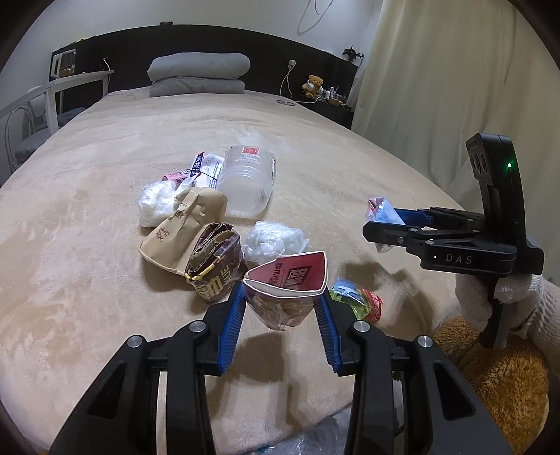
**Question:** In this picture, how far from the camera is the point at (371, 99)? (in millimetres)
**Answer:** It's about 1596 millimetres away.

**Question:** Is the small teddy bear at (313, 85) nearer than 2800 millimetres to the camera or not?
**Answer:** Yes.

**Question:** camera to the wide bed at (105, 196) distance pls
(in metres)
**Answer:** Depth: 0.223 metres.

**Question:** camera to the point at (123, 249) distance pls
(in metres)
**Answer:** Estimated at 0.186 metres.

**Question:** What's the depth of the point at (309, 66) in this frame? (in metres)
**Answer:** 1.623 metres, roughly.

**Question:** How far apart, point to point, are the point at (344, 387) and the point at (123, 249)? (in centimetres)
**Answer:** That's roughly 26.1 centimetres.

